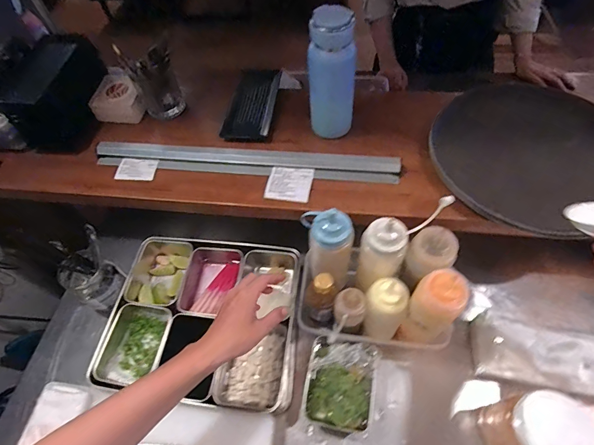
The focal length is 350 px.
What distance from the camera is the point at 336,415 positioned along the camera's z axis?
570mm

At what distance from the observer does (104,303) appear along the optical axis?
692 millimetres

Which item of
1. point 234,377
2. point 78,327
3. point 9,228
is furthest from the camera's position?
point 9,228

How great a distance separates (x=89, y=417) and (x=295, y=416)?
0.33 m

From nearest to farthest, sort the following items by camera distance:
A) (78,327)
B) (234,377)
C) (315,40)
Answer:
(315,40) < (234,377) < (78,327)

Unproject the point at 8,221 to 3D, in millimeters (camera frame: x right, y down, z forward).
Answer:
(-817, -4, 994)

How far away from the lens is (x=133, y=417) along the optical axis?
38.8 cm

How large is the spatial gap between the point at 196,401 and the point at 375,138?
0.57 meters

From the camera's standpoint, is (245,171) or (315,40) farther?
(245,171)

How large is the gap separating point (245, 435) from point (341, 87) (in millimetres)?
593

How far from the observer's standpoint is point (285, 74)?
1.00 m

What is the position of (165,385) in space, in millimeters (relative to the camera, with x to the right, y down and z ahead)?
(-156, 193, 417)

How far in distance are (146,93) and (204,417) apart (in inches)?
24.75

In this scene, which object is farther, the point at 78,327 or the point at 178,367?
the point at 78,327

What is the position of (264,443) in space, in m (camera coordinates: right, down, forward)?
(-0.050, 0.335, 0.533)

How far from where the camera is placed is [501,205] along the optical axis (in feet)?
2.02

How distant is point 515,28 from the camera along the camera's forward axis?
1.09 metres

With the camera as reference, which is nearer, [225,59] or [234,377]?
[234,377]

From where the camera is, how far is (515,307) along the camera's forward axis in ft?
2.20

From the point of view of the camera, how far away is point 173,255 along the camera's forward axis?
2.512ft

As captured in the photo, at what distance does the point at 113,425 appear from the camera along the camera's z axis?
1.230 ft

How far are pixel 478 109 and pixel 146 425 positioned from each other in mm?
741

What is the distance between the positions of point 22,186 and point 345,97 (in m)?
0.70
